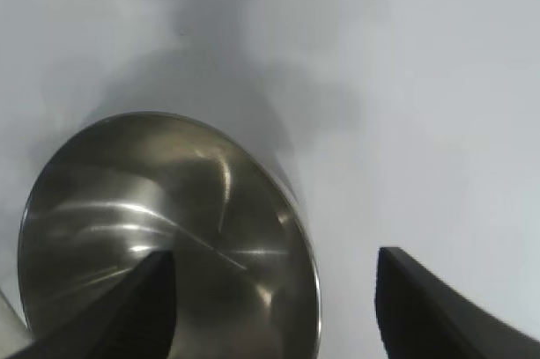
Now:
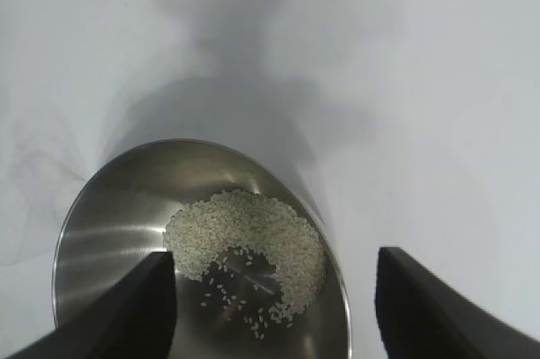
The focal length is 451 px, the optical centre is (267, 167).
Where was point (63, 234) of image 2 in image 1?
[27, 214]
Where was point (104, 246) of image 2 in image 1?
[71, 223]
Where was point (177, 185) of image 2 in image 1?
[148, 161]
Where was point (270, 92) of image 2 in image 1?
[244, 66]
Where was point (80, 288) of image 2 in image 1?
[47, 265]
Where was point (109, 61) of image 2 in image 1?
[76, 30]
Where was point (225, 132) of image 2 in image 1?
[197, 107]
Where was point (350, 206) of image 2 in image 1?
[323, 183]
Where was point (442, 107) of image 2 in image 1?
[417, 84]
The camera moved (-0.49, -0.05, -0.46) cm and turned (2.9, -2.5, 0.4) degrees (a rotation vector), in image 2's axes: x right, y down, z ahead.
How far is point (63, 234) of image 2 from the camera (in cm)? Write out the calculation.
Same point in image 1: (27, 214)
Lens distortion: small
With the camera's turn undone = (27, 214) rotated by (-2.9, 2.5, -0.4) degrees = (51, 238)
Shift in x = 51 - 63 = -12 px
Pixels from centre = 51 - 267 = -216 px
Depth = (focal length * move right - pixels from centre * move ahead) / shift = (451 * (-0.49) - (-216) * (-0.46)) / (-12) = (-220.99 - 99.36) / (-12) = -320.35 / (-12) = 26.7 cm
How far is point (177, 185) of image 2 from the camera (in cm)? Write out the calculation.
Same point in image 1: (148, 161)
Lens distortion: small
With the camera's turn undone = (148, 161) rotated by (-2.9, 2.5, -0.4) degrees = (169, 185)
Shift in x = 169 - 177 = -8 px, too small to triangulate
Depth: about 30.6 cm
